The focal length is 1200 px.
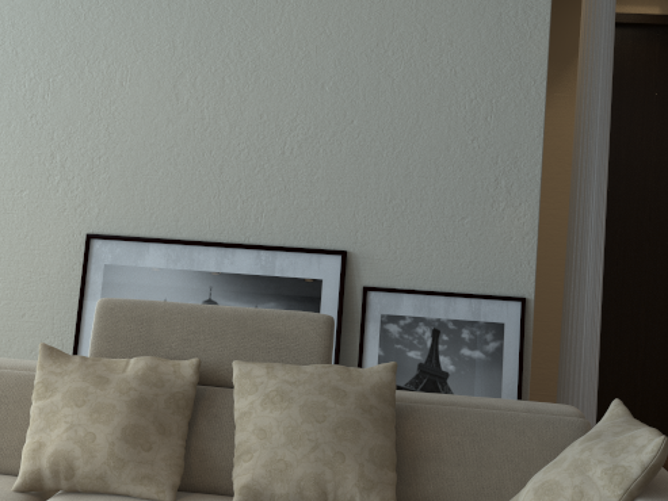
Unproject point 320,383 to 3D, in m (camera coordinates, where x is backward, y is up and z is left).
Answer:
(-3.66, -0.40, 0.04)

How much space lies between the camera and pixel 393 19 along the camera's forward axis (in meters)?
5.31

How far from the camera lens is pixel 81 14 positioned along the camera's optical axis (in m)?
5.40

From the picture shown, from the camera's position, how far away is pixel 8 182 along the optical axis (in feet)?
17.8

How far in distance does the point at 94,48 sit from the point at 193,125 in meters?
0.58

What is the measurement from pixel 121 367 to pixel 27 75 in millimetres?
2165

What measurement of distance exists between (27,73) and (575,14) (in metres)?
4.15

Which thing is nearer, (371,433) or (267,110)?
(371,433)

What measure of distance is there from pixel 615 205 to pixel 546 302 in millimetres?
807

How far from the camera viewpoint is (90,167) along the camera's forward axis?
5.40m

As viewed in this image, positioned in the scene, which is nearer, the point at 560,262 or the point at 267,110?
the point at 267,110

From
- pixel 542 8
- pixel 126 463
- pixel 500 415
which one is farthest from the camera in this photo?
pixel 542 8

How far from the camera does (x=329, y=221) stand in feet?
17.5

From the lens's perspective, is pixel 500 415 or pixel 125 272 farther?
pixel 125 272

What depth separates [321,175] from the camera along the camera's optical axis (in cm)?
534

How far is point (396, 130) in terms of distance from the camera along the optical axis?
5.31 metres

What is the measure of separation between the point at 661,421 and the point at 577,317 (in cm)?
288

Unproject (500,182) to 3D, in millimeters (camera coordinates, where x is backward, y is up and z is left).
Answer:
(-5291, 300, -721)

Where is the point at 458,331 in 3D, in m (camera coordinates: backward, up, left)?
(-5.26, -0.35, -0.53)

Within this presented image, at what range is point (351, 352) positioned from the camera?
5336 millimetres

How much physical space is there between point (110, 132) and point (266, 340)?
1.92 meters

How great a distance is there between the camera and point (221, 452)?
3.70 m

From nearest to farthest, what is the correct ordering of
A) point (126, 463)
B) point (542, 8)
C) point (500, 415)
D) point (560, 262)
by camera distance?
point (126, 463) → point (500, 415) → point (542, 8) → point (560, 262)
